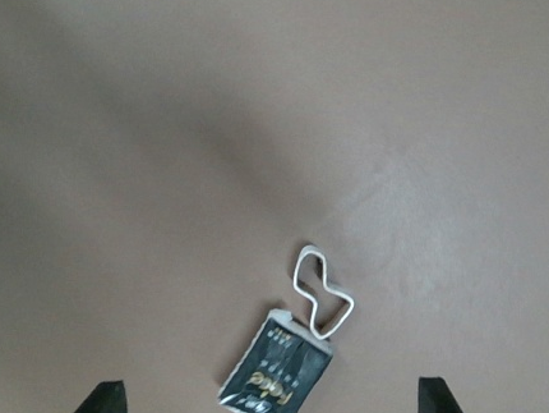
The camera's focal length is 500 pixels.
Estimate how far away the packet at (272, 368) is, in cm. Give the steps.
Physical span ≈ 5.2 cm
Edges: (245, 351), (309, 392)
Span in pixels = √((309 - 245)² + (392 - 351)²) = 76 px
Depth = focal length × physical span / span in pixels = 500 × 5.2 / 76 = 34.2 cm
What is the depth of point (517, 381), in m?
0.364
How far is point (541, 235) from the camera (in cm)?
35.1
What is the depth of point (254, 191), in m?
0.350
